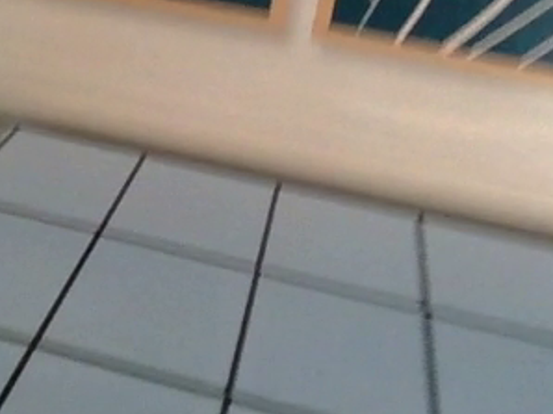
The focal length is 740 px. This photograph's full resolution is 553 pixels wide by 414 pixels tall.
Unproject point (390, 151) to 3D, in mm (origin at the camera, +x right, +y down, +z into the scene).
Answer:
(80, -41, 537)

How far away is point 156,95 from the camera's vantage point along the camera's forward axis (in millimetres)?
534

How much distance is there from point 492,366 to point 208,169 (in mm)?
227

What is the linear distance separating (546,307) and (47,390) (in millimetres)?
299

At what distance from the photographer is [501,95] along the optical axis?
508 millimetres

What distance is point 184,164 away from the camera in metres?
0.533

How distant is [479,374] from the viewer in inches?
16.30

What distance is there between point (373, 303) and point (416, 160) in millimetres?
136

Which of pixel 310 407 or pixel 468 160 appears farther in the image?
pixel 468 160

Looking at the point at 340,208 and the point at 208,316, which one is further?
the point at 340,208

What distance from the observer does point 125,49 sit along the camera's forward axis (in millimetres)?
519

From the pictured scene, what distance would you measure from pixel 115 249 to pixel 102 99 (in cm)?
15.1

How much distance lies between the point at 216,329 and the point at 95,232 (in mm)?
104

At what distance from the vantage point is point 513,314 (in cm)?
46.2

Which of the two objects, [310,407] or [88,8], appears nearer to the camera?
[310,407]

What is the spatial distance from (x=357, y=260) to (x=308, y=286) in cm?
4.5

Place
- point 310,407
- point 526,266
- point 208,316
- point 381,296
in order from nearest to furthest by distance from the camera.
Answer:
1. point 310,407
2. point 208,316
3. point 381,296
4. point 526,266

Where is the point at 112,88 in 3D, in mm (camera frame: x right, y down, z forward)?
(-123, -89, 535)

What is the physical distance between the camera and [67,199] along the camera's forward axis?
47.2cm

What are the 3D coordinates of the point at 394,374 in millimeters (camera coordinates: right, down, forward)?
(59, 85, 401)

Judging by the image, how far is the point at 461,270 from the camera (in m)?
0.488

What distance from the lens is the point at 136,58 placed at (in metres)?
0.522

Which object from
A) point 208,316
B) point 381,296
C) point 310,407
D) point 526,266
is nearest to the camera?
point 310,407
